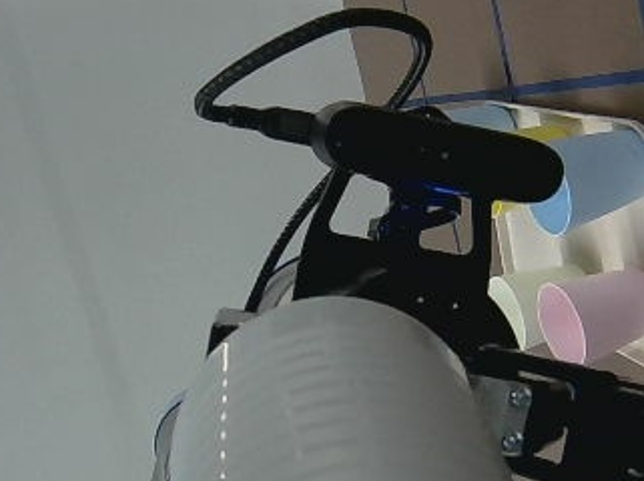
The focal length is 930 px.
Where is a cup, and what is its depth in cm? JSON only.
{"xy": [594, 315], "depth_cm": 75.6}
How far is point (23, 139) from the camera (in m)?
1.614
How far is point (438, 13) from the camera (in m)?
1.044
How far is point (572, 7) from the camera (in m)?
0.778
